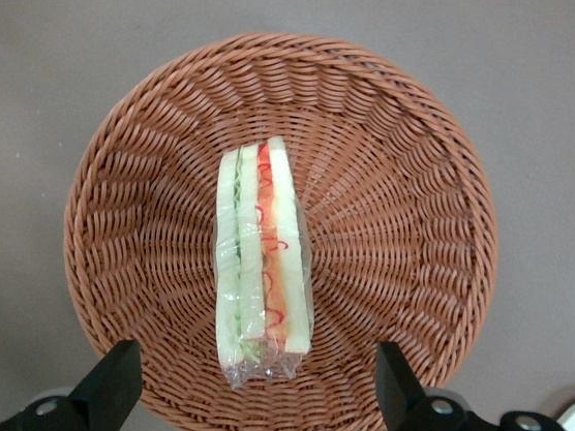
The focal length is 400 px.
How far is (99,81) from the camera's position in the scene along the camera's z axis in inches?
12.18

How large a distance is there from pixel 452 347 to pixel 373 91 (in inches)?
7.14

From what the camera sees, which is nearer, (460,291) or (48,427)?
(48,427)

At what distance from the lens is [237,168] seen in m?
0.258

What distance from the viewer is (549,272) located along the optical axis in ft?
1.060

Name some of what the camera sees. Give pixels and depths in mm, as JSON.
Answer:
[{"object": "basket", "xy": [144, 214], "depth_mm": 312}, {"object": "sandwich", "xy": [263, 266], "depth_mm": 219}]

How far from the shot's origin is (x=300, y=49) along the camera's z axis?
0.819ft

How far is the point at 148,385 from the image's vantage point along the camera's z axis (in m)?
0.292

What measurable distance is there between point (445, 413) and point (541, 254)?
27.8 cm

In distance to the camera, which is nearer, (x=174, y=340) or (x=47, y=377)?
(x=174, y=340)

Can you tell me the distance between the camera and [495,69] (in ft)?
0.991

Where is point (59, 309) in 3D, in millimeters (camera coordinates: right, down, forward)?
(-191, 79, 336)

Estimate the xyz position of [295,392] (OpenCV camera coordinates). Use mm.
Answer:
(6, 141, 318)

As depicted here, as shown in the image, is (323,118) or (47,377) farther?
(47,377)

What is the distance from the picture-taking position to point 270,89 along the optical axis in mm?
282

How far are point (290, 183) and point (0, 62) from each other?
9.85 inches

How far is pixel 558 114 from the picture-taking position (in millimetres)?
306

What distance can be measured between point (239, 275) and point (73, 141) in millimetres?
194
